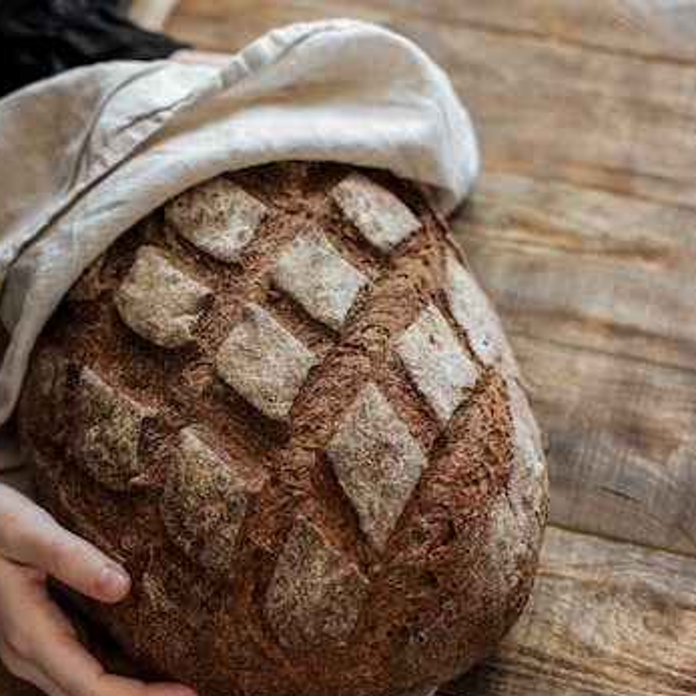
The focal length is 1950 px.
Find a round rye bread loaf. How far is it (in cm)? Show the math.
Position in the image: (293, 440)
Edges: (185, 195), (402, 692)
Apparent size = √((402 − 185)² + (692 − 195)²) = 542 px
Physical size ≈ 26.0 cm
Distance = focal length × physical size ÷ apparent size = 1950 × 26.0 ÷ 542 = 93.5 cm
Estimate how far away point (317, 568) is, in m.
0.906
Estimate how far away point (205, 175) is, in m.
0.978
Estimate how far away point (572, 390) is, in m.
1.101
